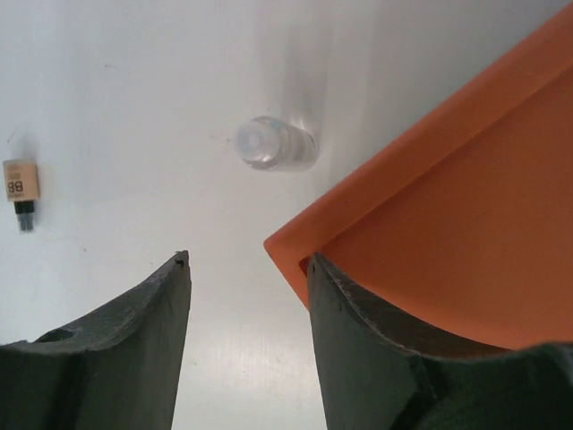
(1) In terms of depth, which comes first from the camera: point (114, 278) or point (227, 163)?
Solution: point (227, 163)
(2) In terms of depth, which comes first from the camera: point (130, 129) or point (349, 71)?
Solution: point (349, 71)
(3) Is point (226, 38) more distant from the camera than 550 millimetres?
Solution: nope
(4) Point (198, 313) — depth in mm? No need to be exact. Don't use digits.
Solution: four hundred twenty-two millimetres
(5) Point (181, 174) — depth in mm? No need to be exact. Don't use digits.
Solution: four hundred fourteen millimetres
